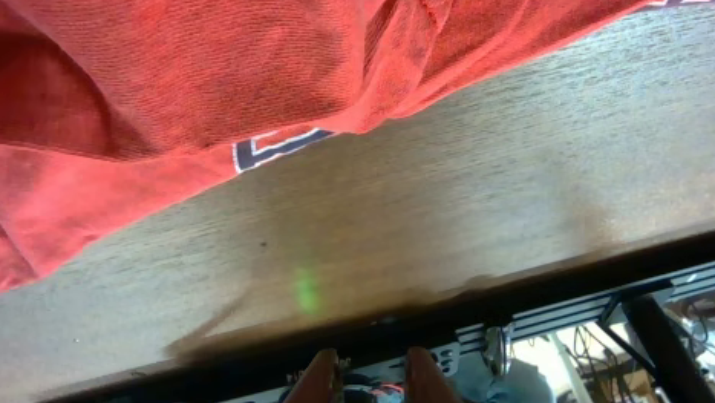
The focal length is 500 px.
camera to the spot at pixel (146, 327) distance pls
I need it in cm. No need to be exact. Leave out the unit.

29

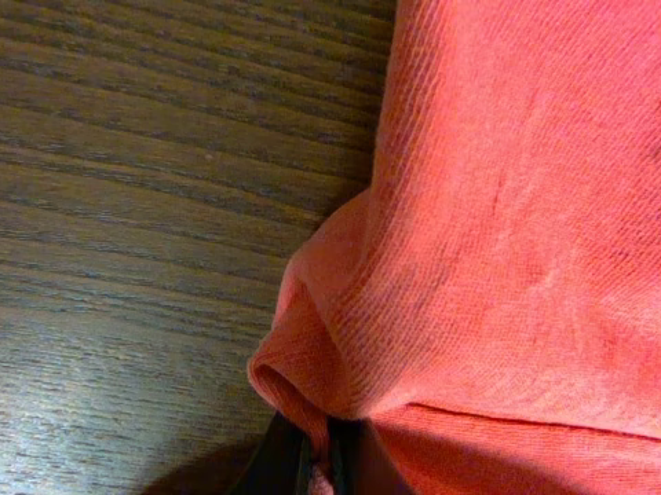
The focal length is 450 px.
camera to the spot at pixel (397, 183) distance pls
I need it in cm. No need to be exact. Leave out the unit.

8

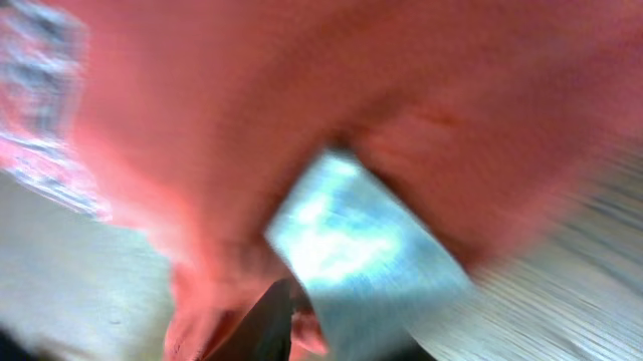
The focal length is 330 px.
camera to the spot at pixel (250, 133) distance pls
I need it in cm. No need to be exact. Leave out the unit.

14

